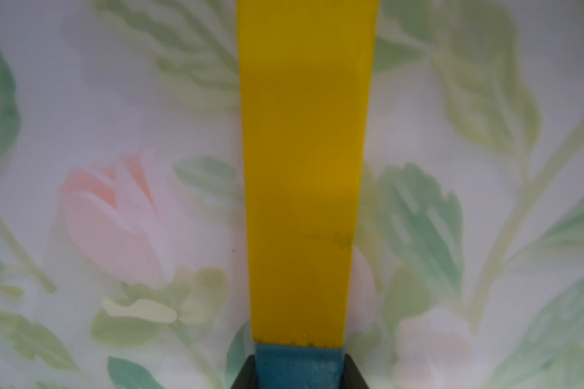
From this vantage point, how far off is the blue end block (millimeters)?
80
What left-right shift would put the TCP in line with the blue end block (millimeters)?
left 1
